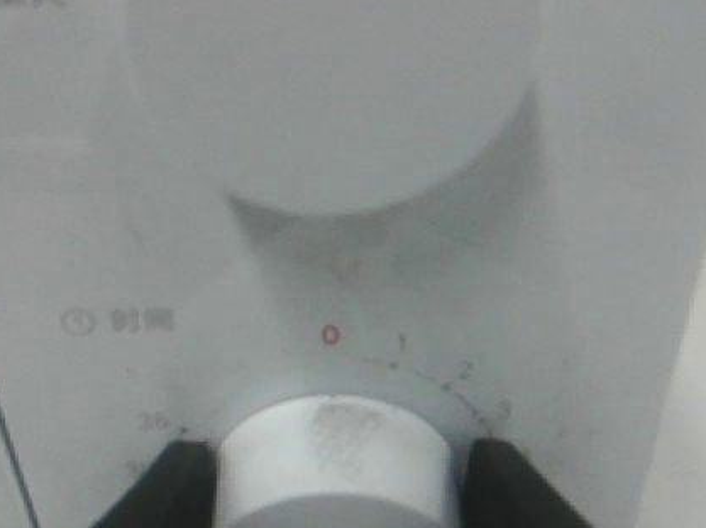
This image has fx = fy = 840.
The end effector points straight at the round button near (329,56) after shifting 0 centimeters left and 6 centimeters up.
